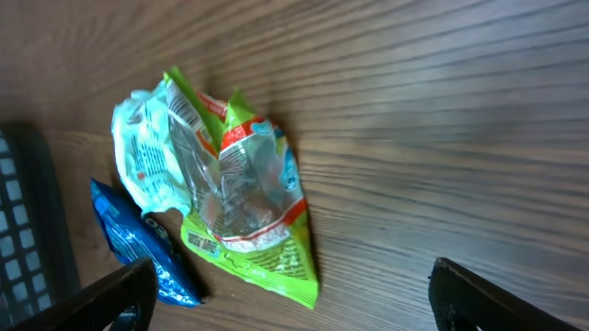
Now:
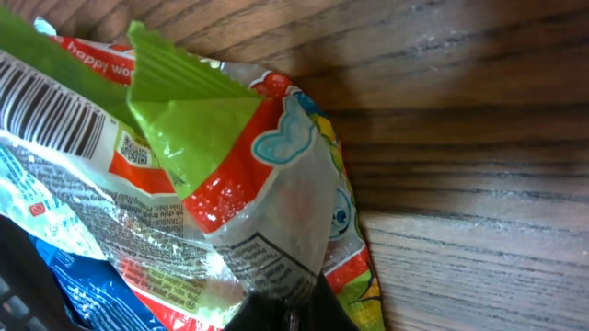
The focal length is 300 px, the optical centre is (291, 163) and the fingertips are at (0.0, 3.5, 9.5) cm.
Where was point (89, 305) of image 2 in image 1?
[121, 242]
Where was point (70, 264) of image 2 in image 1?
[116, 215]
